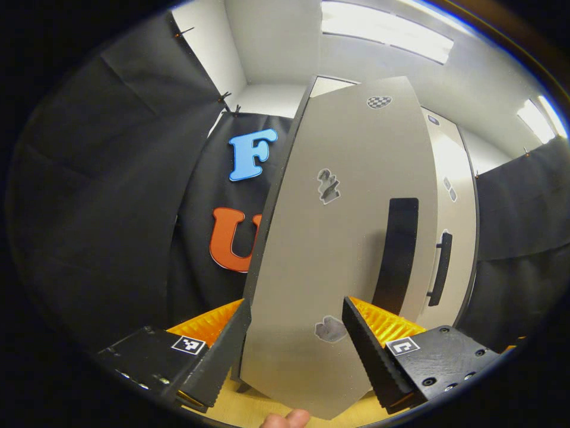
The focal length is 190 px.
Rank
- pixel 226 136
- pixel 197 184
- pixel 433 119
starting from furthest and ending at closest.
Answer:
pixel 226 136 > pixel 197 184 > pixel 433 119

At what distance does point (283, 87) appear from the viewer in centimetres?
176.7

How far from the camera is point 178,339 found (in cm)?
6.6

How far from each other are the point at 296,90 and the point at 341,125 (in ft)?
6.658

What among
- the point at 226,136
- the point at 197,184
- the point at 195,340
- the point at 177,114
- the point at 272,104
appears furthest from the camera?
the point at 272,104

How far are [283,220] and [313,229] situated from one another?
59 millimetres

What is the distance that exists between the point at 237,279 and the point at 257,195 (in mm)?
454

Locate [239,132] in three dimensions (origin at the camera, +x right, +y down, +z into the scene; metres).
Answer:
(-0.283, -0.556, 1.035)

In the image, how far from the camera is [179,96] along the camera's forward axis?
0.613m

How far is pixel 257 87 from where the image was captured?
5.894 feet

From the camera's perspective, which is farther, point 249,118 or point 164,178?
point 249,118

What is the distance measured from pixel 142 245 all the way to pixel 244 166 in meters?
0.653

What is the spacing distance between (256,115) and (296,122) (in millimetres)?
922

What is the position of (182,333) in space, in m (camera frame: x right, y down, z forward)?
(-0.062, 0.078, 0.078)

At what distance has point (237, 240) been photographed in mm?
838

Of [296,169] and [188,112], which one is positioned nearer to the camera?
[296,169]

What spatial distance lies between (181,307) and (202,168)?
0.793 m

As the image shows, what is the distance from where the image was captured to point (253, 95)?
1757 mm

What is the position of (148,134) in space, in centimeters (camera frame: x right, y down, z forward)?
(-54.5, -35.5, 54.0)

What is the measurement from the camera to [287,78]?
1731mm

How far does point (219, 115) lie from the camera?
106.3cm

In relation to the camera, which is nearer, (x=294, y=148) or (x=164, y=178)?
(x=294, y=148)

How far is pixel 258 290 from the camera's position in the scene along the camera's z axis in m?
0.285
